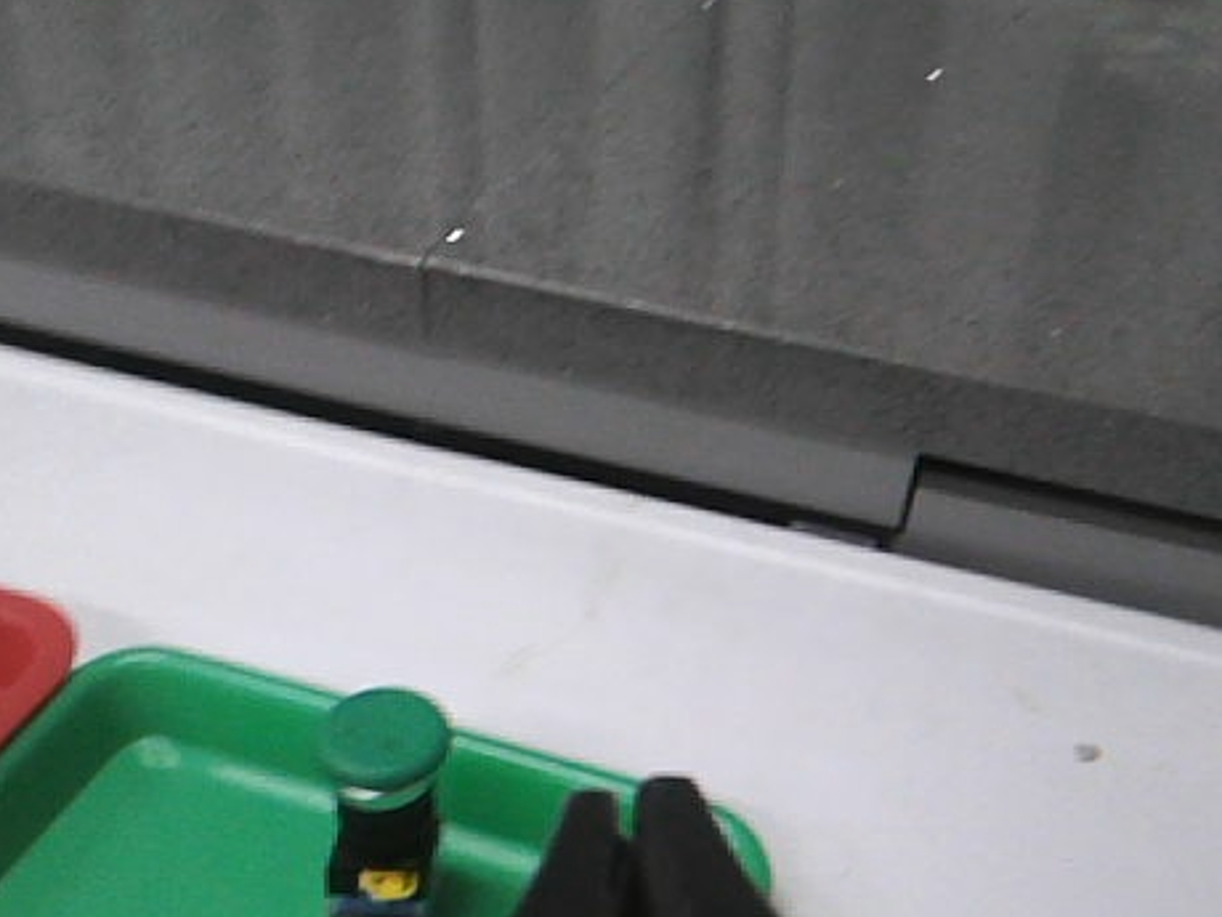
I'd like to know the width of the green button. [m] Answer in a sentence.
For the green button, the width is 0.035 m.
